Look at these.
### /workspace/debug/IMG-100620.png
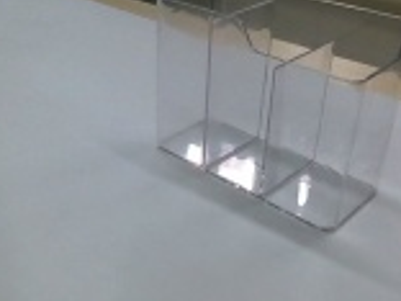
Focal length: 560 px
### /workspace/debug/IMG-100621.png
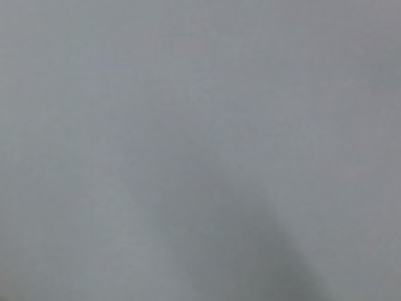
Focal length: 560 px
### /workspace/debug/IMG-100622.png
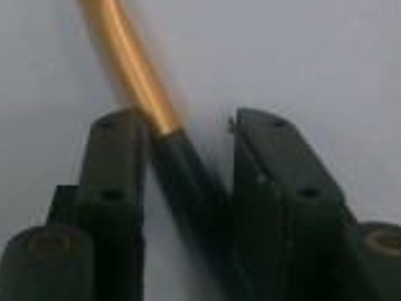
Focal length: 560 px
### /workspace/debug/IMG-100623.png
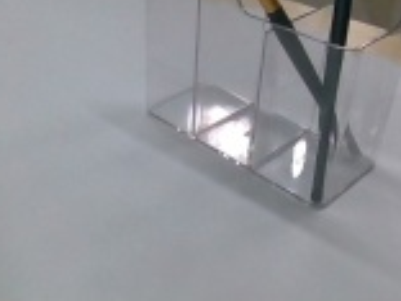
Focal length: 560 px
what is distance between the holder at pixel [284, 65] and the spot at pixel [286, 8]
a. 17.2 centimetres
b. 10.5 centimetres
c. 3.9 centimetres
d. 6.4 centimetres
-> d. 6.4 centimetres
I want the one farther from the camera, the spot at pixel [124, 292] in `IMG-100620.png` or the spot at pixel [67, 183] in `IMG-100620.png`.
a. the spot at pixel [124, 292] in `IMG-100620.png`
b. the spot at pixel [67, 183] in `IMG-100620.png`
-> b. the spot at pixel [67, 183] in `IMG-100620.png`
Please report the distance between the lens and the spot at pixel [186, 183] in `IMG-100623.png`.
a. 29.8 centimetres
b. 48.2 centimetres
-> a. 29.8 centimetres
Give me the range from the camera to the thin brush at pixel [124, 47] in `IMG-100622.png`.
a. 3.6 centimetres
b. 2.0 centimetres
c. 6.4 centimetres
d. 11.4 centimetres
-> d. 11.4 centimetres
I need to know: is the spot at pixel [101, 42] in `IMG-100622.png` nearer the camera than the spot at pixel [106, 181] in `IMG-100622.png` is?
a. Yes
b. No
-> b. No
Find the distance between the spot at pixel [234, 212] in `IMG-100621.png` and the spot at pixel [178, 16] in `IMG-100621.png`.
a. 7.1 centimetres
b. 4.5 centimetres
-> a. 7.1 centimetres
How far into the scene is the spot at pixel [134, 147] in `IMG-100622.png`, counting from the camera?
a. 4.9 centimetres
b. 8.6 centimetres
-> b. 8.6 centimetres
